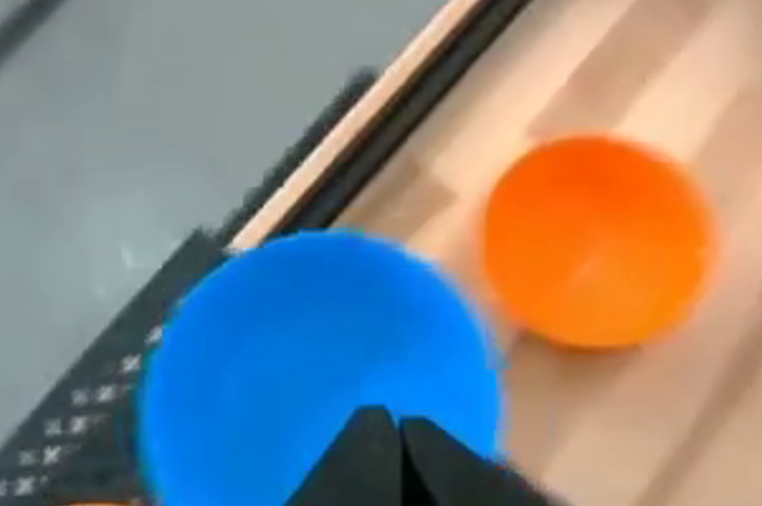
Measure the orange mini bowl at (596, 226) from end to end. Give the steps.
Actual span ≈ 11.6 cm
Opposite edges: (484, 242), (712, 242)
Span in the image = 712 - 484 = 228 px
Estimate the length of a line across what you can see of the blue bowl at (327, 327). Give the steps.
Actual span ≈ 12.2 cm
Opposite edges: (139, 449), (472, 313)
Span in the image = sqrt((472 - 139)^2 + (449 - 313)^2) = 360 px
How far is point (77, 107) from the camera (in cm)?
157.9
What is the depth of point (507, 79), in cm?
51.4
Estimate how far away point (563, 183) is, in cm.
45.9
